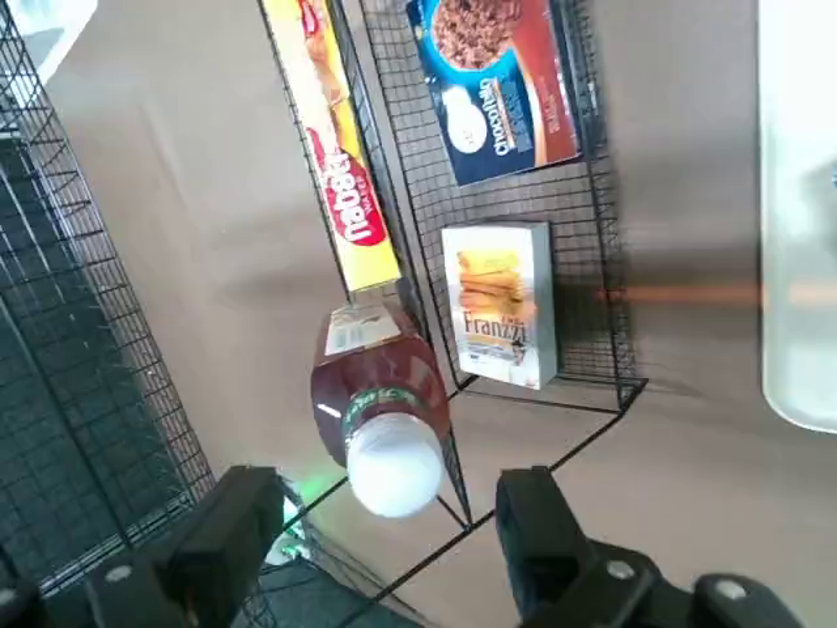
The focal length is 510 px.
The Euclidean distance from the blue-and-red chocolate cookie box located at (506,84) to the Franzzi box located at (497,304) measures 19.2 centimetres.
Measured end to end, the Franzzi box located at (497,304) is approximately 16.1 centimetres.
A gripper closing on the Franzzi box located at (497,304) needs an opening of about 10.5 centimetres.
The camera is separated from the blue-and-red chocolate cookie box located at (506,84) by 38.5 centimetres.
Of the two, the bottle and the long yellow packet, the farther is the long yellow packet.
